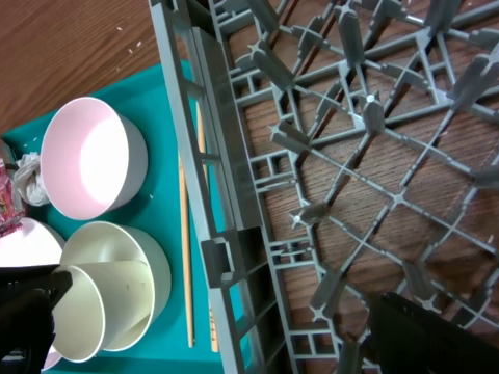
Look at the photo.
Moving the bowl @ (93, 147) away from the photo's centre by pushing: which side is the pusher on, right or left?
Right.
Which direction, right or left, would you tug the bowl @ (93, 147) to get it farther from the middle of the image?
Left.
